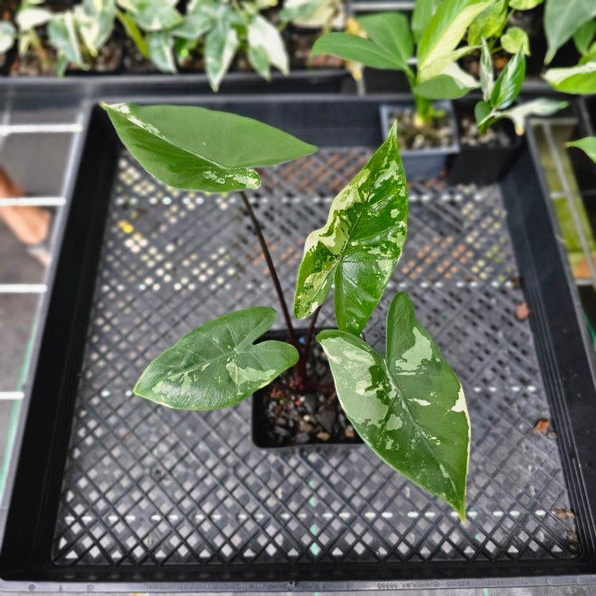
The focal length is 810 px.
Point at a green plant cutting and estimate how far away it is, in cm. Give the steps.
Location: (336, 258)
Edge pixels: (159, 106), (463, 516)
Span in pixels = sqrt((463 - 159)^2 + (516 - 106)^2) = 510 px
True span: about 34.0 cm
Distance from the camera = focal length * true span / span in pixels = 810 * 34.0 / 510 = 54.0 cm
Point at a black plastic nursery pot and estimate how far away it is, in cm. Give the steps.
Location: (300, 408)
Edge pixels: (297, 329), (303, 448)
Span in pixels = sqrt((303 - 297)^2 + (448 - 329)^2) = 119 px
True span: about 9.9 cm
Distance from the camera = focal length * true span / span in pixels = 810 * 9.9 / 119 = 67.4 cm
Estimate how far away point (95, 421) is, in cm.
70.4
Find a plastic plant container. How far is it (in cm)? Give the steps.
Location: (482, 155)
Edge pixels: (472, 182), (495, 123)
Span in pixels = sqrt((495 - 472)^2 + (182 - 123)^2) = 63 px
True span: about 6.1 cm
Distance from the camera = focal length * true span / span in pixels = 810 * 6.1 / 63 = 78.4 cm
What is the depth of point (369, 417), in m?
0.518
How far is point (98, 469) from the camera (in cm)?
68.6
